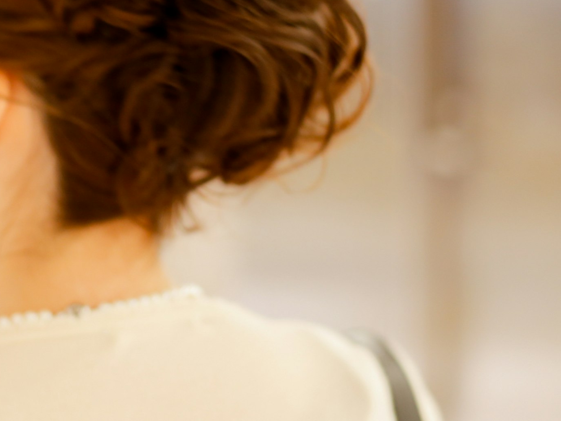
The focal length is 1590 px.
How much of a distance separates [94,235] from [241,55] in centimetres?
15

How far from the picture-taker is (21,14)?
0.88m

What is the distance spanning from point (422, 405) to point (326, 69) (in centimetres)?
22

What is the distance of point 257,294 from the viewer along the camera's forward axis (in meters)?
5.31

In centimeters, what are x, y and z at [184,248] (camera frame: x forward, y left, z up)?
(563, 34, -13)

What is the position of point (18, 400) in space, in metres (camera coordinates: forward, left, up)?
(0.89, 0.15, -0.11)

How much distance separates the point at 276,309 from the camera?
5.23m

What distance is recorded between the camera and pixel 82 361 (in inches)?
36.3

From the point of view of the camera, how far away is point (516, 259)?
4286 millimetres

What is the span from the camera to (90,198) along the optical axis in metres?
0.96

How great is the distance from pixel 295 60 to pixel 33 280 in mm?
210

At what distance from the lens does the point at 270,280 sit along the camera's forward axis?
17.2ft

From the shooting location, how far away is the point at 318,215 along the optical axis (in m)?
4.95

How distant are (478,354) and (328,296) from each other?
2.14 feet

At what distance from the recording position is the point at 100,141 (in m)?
0.94

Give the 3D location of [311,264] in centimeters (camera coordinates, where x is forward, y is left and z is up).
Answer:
(501, -10, -17)

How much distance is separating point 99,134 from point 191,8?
9 cm

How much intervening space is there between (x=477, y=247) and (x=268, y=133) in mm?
3495
